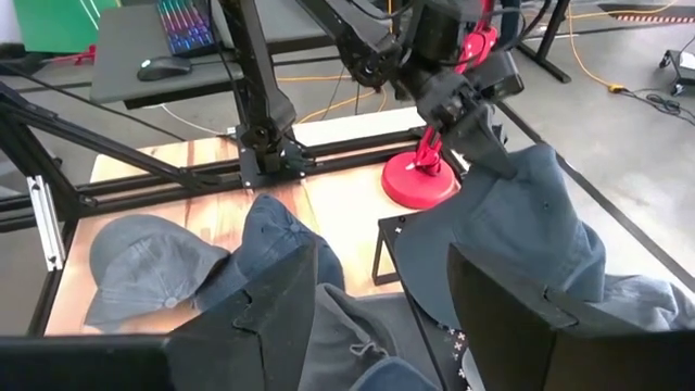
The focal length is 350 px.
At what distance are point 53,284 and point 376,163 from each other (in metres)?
0.60

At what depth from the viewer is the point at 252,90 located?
0.58 m

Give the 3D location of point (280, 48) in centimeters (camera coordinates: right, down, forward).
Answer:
(-18.8, -37.9, 90.5)

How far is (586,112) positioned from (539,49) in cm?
80.7

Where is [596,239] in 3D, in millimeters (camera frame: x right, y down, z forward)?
(234, 42, 337)

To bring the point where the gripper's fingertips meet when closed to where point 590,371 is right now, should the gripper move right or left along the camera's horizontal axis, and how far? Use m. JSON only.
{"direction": "right", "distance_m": 0.024}

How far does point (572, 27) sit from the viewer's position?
3575 millimetres

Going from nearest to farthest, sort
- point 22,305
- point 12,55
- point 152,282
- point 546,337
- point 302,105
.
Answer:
point 546,337 < point 152,282 < point 22,305 < point 302,105 < point 12,55

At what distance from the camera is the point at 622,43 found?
131.14 inches

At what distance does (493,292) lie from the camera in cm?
7.8

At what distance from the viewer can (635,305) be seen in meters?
0.32

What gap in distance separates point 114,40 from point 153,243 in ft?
2.70

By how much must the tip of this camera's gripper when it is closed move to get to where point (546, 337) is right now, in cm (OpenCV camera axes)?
(2.3, 0.6, -4.8)

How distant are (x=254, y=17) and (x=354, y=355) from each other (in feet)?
1.61

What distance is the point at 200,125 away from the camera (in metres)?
2.23

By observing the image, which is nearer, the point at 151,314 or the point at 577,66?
the point at 151,314

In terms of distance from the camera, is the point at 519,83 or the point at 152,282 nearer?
the point at 519,83

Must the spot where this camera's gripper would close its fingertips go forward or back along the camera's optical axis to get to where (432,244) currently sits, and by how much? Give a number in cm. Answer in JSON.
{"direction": "forward", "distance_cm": 27.1}

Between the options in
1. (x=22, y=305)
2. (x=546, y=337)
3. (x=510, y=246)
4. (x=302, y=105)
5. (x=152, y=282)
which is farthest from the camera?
(x=302, y=105)

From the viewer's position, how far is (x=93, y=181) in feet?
2.29

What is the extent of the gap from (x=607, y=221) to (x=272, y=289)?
7.200ft

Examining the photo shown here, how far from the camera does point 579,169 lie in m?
2.09

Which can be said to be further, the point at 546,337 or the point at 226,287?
the point at 226,287

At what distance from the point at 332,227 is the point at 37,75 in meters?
3.24

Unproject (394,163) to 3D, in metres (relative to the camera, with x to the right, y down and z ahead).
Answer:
(0.084, -0.067, 0.729)

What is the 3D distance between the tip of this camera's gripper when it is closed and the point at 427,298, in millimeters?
275

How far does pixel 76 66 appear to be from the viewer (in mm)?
2739
